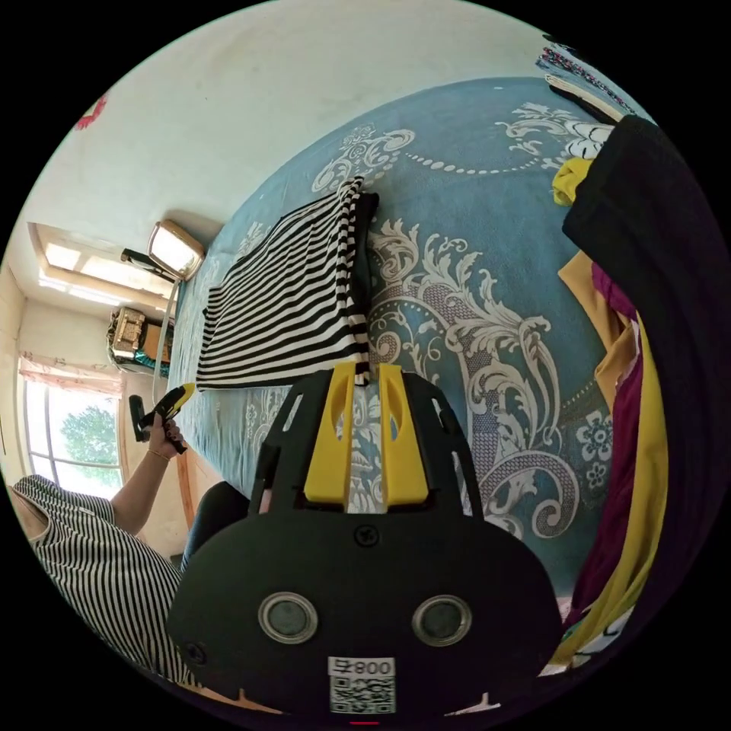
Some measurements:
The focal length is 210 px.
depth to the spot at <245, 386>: 16.9 inches
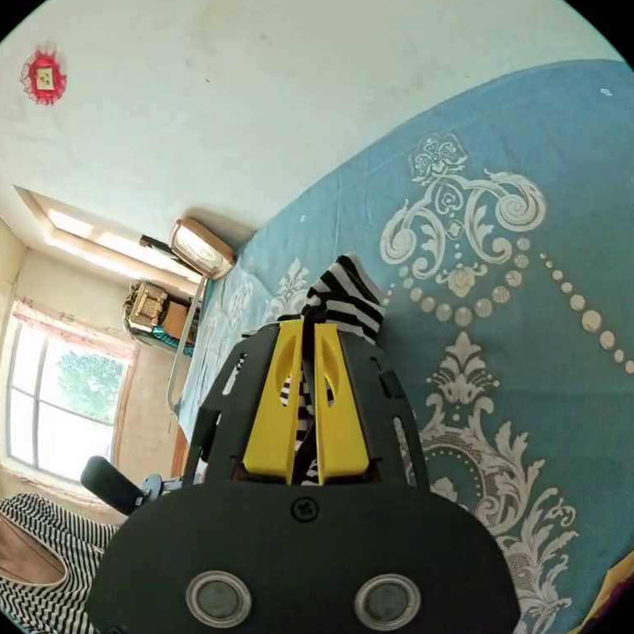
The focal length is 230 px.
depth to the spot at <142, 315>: 104.1 inches
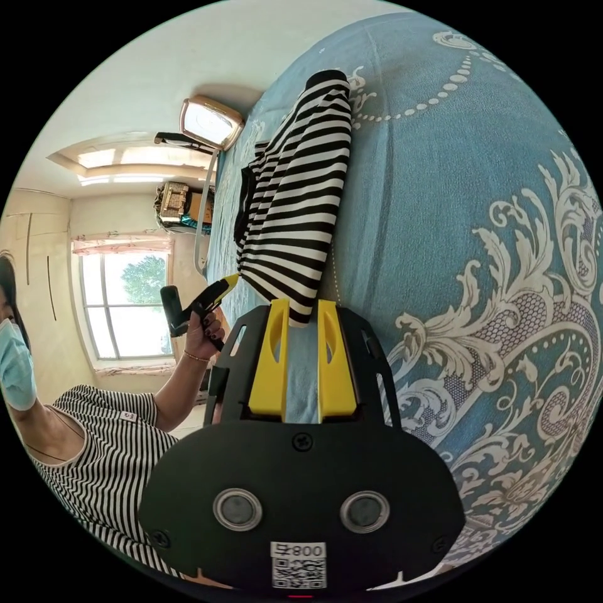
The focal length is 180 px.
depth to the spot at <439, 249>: 4.7 inches
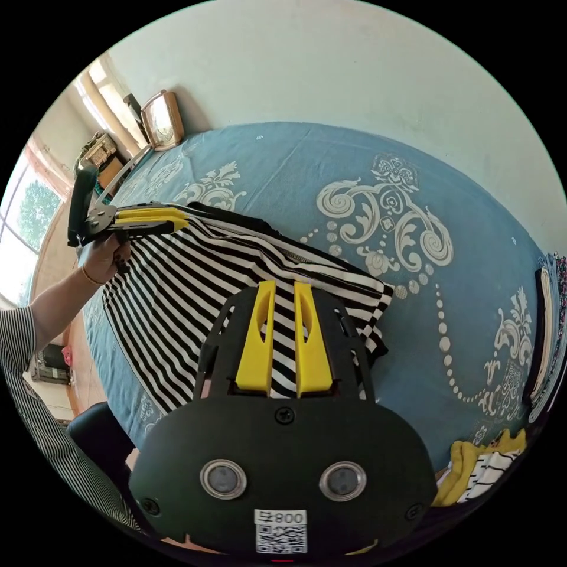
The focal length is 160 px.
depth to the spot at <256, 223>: 11.7 inches
